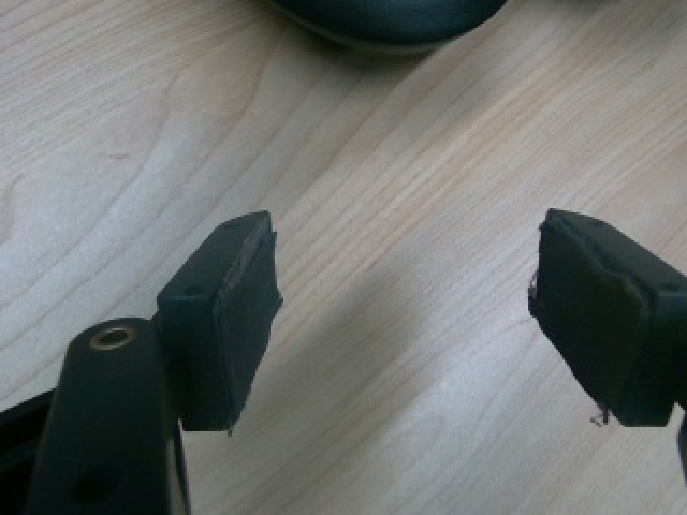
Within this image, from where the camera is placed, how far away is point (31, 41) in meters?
0.147

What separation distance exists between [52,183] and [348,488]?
122 millimetres

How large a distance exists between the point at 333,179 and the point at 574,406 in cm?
10.6

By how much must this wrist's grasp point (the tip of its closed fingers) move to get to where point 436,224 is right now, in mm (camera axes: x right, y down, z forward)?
(18, -6, 43)

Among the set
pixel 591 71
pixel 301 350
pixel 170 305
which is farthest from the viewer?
pixel 591 71

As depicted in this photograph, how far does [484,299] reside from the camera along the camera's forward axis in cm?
14.7

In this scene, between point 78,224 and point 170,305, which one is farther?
point 78,224

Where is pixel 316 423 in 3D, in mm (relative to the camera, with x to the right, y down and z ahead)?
(-7, 48, 135)

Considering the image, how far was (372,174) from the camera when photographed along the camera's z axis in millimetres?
151

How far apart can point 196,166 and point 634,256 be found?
4.73 inches

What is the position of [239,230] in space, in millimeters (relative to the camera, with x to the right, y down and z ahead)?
(-21, -6, 99)

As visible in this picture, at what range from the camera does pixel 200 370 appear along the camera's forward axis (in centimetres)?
7.7

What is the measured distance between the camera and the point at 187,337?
76mm

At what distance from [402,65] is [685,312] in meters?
0.123

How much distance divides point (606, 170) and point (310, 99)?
4.23 inches

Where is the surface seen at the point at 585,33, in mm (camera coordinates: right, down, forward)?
(92, -86, 171)

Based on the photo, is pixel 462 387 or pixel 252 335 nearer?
pixel 252 335

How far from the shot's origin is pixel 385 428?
137 millimetres

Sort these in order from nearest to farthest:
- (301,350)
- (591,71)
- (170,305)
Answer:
(170,305), (301,350), (591,71)

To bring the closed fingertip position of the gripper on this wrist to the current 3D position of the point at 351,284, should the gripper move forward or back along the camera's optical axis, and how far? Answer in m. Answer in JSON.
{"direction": "forward", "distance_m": 0.036}

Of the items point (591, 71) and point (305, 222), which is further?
point (591, 71)

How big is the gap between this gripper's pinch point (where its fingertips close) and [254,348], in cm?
4.0

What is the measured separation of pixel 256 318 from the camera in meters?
0.093

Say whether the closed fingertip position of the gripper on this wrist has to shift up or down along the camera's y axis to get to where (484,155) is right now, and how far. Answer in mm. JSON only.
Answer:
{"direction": "up", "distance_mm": 30}

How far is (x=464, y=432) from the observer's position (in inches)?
5.46

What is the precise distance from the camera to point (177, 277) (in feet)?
0.266

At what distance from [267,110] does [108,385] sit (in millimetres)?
108
